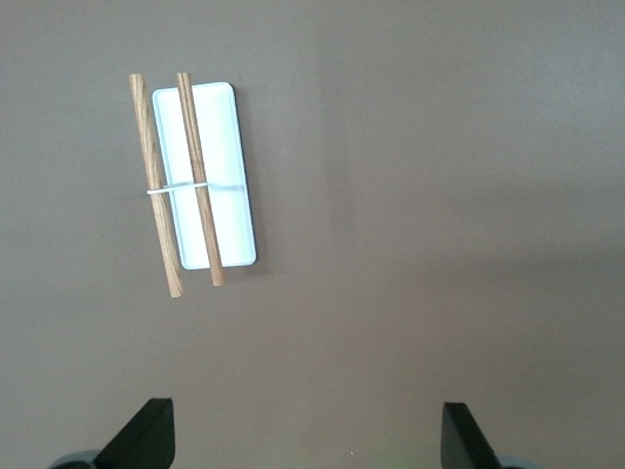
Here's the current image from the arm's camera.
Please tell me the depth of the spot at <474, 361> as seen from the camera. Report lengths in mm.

634 millimeters

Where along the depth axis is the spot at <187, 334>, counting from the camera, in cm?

67.4 centimeters

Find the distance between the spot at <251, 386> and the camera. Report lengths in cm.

67.9 centimeters

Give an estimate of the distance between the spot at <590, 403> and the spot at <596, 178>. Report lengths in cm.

32.7 centimeters

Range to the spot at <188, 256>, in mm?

642 millimeters

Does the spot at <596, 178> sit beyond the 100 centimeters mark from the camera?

nope

